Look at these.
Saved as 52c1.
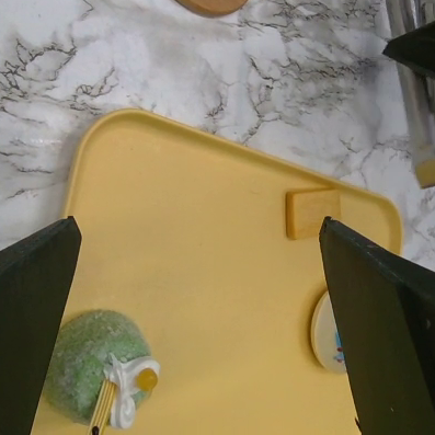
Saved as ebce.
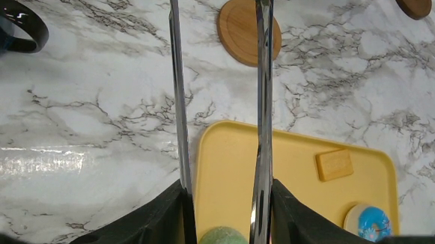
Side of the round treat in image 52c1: left.
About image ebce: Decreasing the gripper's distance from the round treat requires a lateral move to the right.
